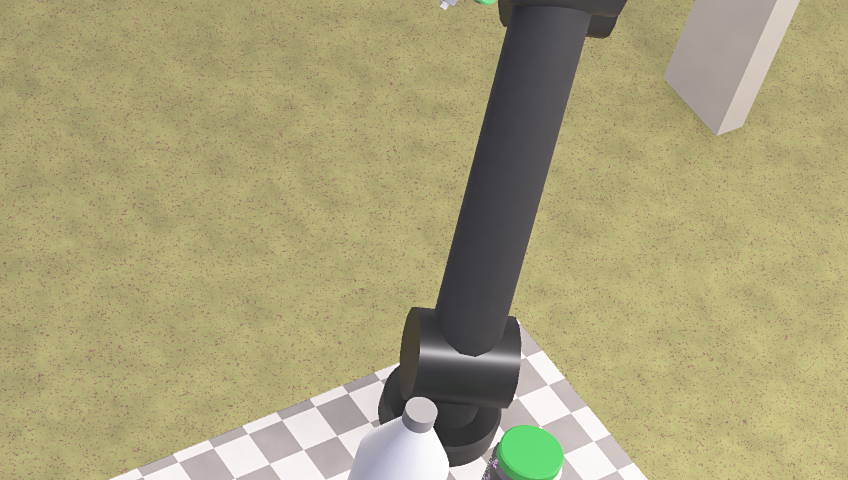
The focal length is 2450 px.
Looking at this photo, is the spot at [556, 47] farther from the camera than the spot at [361, 74]?
=> no
how far away is the spot at [425, 351] from the spot at [606, 255]
I need it in m.
=> 1.66m
Looking at this photo, what's the depth of the spot at [507, 0] in m?
=> 2.28m
how far away is the spot at [606, 255] from the camera in this shot
I need it in m.
=> 4.13m
How far is it from the spot at [507, 0] over to the spot at [556, 47] in m?
=> 0.07m
The spot at [170, 252] or the spot at [425, 351]: which one is nearer the camera?
=> the spot at [425, 351]
how about the spot at [479, 61], is it farther than 7.7m from the camera
=> no
